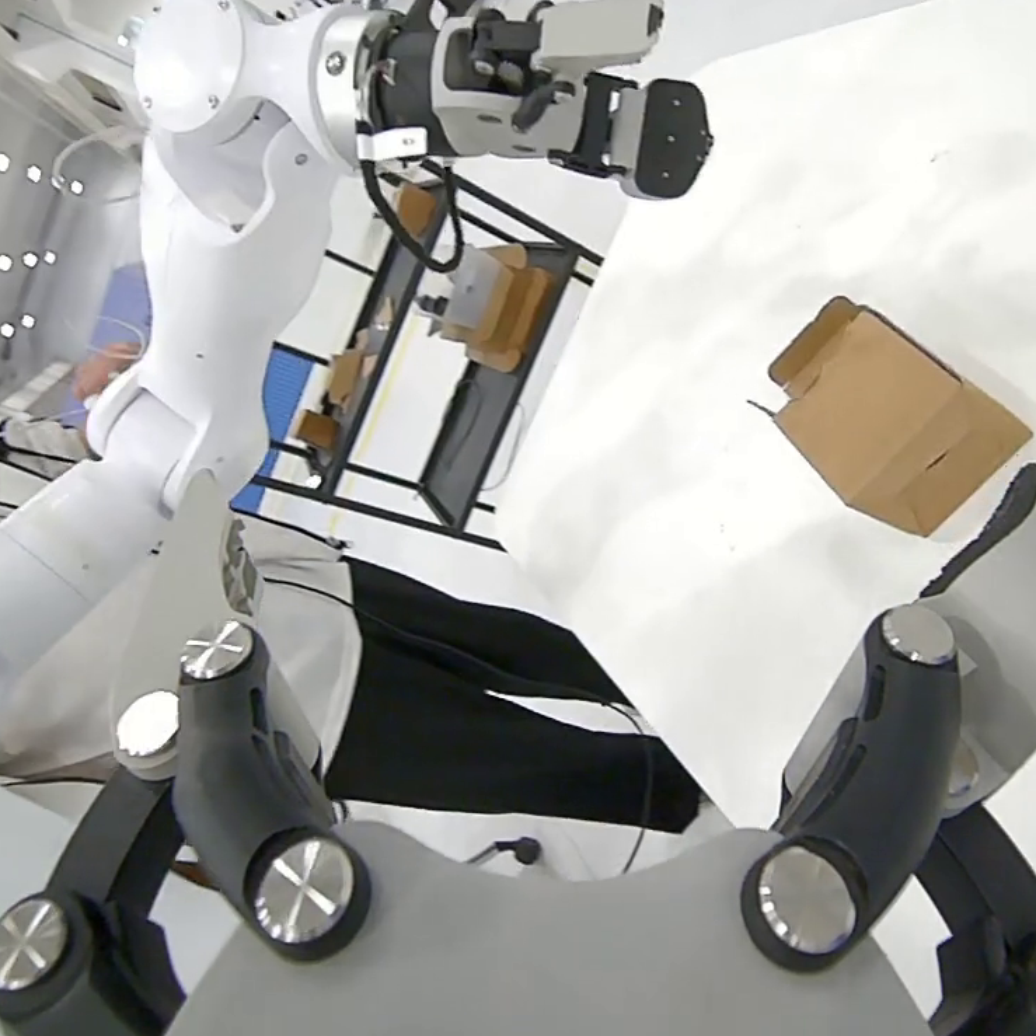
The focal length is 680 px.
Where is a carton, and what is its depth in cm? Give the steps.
Location: (895, 421)
Edge pixels: (832, 490), (937, 357)
Size in pixels = sqrt((937 - 832)**2 + (490 - 357)**2) = 169 px
True size ~ 8.6 cm
Depth = focal length * true size / size in pixels = 680 * 8.6 / 169 = 34.6 cm
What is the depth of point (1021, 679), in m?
0.079
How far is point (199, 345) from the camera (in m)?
0.406
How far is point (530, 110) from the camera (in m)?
0.283
